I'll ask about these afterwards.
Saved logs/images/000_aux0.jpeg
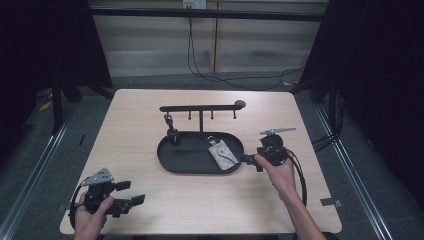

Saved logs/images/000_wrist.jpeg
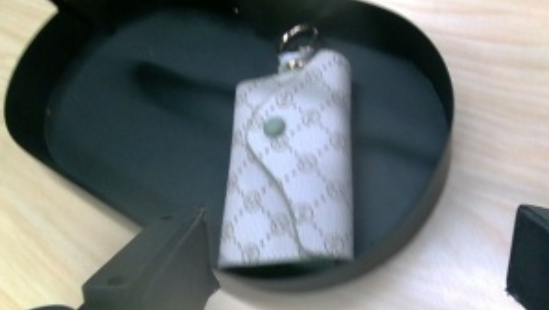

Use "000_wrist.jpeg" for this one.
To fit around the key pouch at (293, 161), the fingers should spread 2 inches.
